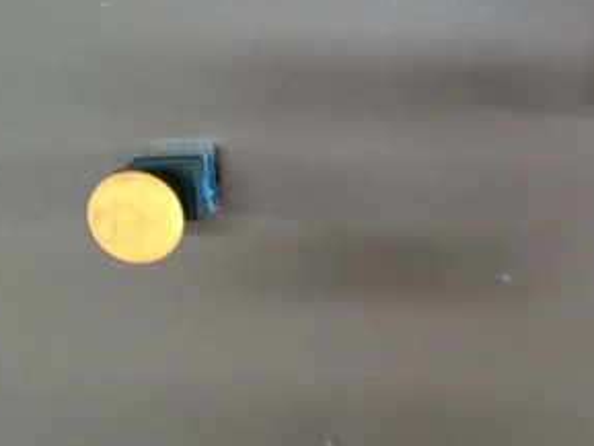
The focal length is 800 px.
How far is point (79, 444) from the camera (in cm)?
44.1
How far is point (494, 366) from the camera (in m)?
0.424
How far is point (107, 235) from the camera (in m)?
0.322
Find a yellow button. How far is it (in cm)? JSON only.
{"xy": [134, 208], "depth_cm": 31.9}
